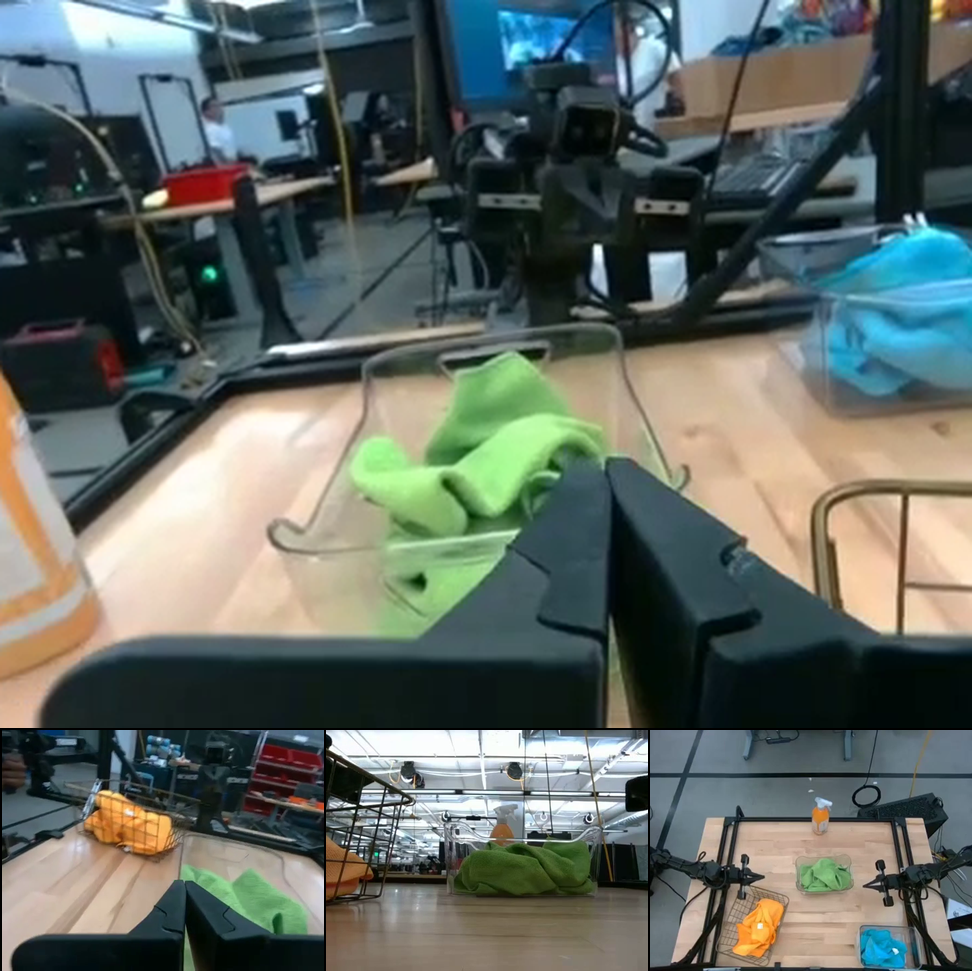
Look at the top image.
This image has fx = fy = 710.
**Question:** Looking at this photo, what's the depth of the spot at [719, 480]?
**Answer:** Depth: 470 mm.

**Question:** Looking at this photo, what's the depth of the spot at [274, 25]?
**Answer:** Depth: 5218 mm.

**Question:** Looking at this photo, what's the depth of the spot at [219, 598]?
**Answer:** Depth: 445 mm.

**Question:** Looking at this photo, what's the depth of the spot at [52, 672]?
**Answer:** Depth: 402 mm.

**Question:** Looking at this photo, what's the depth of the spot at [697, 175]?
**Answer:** Depth: 559 mm.

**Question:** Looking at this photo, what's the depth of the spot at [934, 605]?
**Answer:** Depth: 325 mm.

